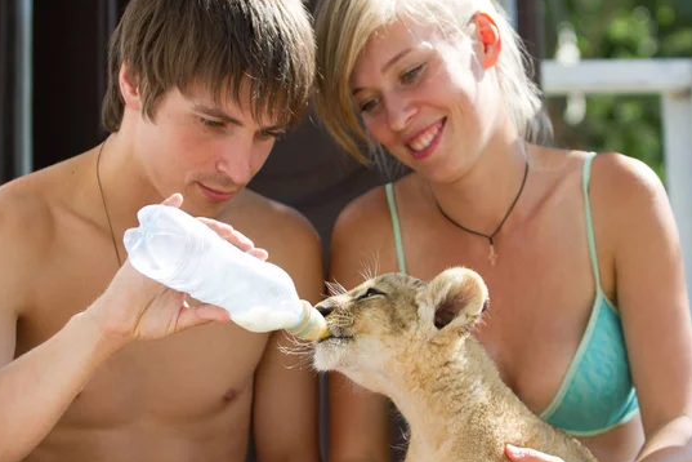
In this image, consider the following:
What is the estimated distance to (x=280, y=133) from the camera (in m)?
3.34

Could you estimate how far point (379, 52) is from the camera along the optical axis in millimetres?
3474

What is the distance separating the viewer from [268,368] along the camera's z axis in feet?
11.9

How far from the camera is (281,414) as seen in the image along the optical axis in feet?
11.8

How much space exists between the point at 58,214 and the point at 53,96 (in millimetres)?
1273

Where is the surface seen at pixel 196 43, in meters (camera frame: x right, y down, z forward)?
(-0.39, -0.50, 3.11)

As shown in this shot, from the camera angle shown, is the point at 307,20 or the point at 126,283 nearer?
the point at 126,283

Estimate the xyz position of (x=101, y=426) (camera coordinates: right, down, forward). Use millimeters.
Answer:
(-691, 551, 3327)

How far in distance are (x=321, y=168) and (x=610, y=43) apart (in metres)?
10.7

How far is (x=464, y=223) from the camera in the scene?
373 centimetres

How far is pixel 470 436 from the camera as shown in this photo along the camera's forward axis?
2.98 m

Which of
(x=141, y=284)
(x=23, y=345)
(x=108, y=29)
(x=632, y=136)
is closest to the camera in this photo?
(x=141, y=284)

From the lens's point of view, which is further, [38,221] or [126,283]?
[38,221]

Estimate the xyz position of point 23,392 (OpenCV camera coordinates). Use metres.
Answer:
(-0.76, 0.38, 2.79)

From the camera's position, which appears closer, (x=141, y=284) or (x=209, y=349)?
(x=141, y=284)

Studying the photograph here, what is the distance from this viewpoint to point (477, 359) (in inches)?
123

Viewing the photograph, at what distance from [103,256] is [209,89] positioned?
644 mm

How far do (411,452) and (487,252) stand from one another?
79 cm

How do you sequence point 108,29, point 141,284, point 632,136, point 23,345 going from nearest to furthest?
point 141,284 → point 23,345 → point 108,29 → point 632,136

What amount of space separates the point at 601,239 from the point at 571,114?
10.4 m

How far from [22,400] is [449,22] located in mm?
1684

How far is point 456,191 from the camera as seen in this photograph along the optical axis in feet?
12.2

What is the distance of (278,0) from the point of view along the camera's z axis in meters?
3.26
